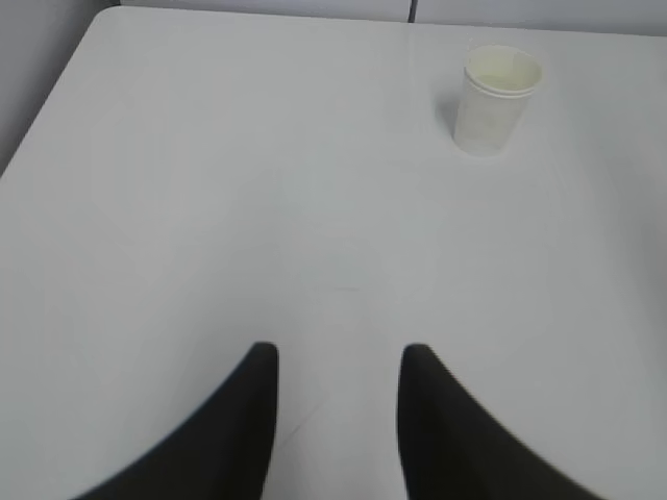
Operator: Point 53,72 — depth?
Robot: Around 60.9 centimetres.
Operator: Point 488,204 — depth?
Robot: Around 47.2 centimetres.
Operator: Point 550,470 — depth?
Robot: Around 7.4 centimetres.
